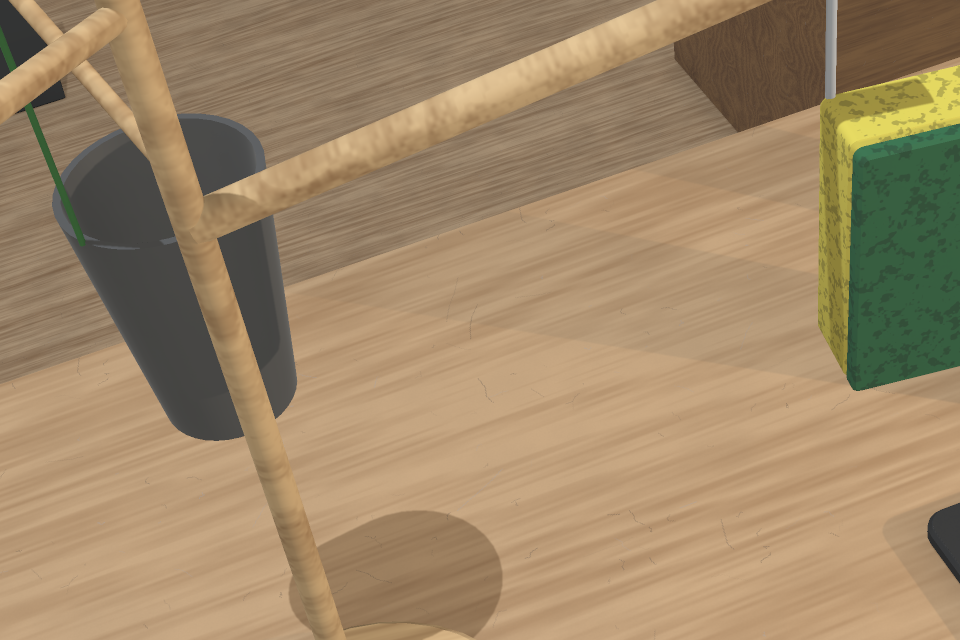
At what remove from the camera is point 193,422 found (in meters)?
0.611

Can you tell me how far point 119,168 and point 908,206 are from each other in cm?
29.0

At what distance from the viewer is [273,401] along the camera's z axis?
61.5 centimetres

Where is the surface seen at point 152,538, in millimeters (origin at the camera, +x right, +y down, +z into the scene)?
(-151, 101, 749)

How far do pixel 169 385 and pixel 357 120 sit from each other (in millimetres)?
1663

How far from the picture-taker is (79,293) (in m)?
2.040

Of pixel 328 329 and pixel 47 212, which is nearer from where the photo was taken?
pixel 328 329

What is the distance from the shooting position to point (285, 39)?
7.889ft

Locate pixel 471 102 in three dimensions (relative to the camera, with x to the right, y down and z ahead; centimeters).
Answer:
(-0.2, -5.7, 42.8)

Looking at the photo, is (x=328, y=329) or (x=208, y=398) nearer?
(x=208, y=398)

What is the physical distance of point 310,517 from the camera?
0.745 meters

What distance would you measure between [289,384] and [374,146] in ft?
0.684

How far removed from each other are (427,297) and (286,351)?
238 mm

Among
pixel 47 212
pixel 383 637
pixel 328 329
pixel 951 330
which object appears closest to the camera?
pixel 951 330

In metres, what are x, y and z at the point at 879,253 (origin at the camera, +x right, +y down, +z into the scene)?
(0.113, -0.019, 0.457)

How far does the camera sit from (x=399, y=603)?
2.304ft

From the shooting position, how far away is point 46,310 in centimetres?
202.5

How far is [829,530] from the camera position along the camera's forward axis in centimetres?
70.0

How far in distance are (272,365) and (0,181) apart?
5.741 ft

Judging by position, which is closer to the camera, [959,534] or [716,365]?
[959,534]

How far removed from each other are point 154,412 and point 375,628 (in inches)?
7.71

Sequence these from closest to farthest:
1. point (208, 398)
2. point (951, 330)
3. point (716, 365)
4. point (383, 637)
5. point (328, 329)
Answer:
point (951, 330) → point (208, 398) → point (383, 637) → point (716, 365) → point (328, 329)

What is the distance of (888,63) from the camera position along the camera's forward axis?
5.839ft
